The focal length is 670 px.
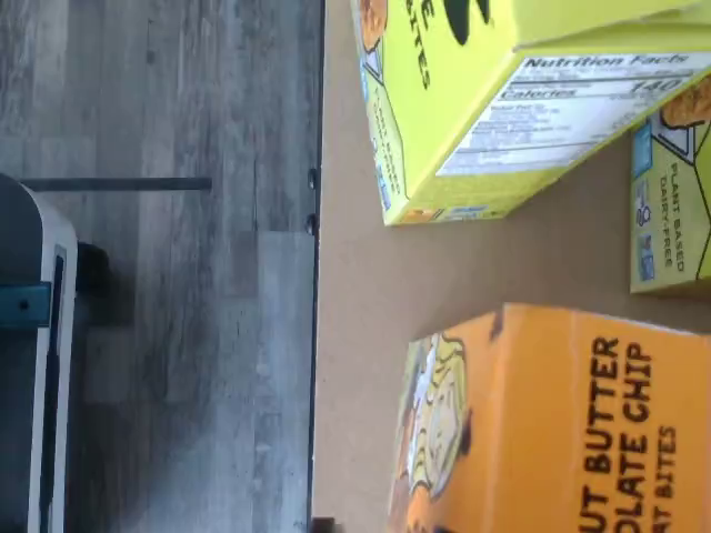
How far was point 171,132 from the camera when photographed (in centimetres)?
99.4

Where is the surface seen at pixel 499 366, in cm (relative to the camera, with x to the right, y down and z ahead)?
(2.3, 1.5, 11.5)

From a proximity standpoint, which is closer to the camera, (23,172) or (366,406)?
(366,406)

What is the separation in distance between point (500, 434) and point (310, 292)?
863mm

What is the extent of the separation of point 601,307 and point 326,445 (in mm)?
120

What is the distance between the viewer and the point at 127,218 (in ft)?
3.19

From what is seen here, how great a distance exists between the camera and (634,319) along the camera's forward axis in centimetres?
26.3

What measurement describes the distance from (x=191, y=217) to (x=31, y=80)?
317 millimetres

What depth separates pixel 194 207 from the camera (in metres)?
0.98

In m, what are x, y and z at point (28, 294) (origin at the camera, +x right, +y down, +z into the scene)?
(-0.305, 0.015, 0.611)

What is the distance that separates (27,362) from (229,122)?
0.50m

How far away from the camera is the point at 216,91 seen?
1007 mm

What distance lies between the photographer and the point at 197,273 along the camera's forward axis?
964 millimetres

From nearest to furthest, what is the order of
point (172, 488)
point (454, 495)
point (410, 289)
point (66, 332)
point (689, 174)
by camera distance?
point (454, 495), point (689, 174), point (410, 289), point (66, 332), point (172, 488)

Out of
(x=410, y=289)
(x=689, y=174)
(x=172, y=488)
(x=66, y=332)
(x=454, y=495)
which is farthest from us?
(x=172, y=488)

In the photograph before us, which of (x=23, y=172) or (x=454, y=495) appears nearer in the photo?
(x=454, y=495)

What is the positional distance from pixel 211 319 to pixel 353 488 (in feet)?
2.42

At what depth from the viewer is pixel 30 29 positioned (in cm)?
101.2

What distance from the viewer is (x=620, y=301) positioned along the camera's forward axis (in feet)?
0.87

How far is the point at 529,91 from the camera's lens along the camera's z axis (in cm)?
13.9

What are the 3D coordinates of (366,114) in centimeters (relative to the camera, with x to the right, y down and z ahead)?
(0.0, -6.6, 27.0)

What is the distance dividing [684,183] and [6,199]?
0.62m
